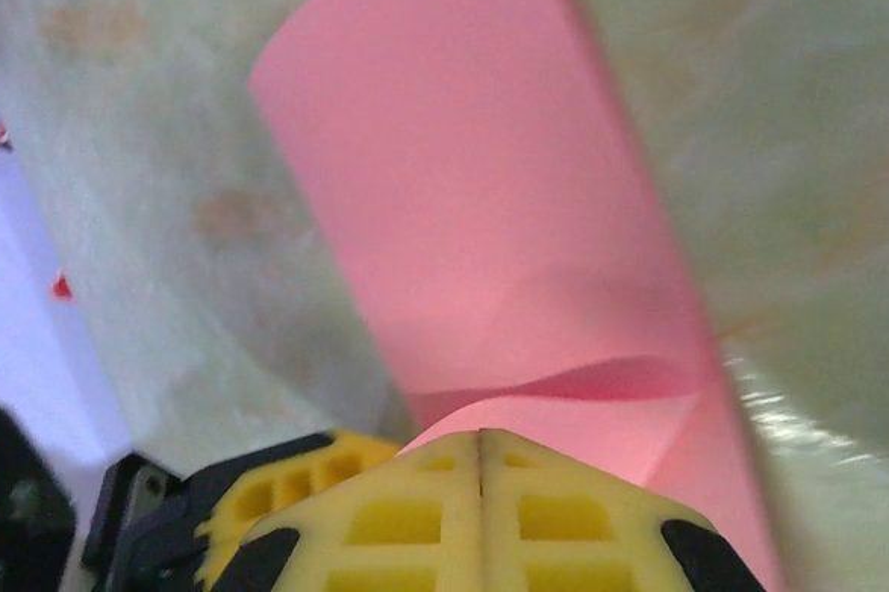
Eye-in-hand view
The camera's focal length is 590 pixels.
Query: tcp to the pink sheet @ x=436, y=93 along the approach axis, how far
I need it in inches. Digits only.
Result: 2.2
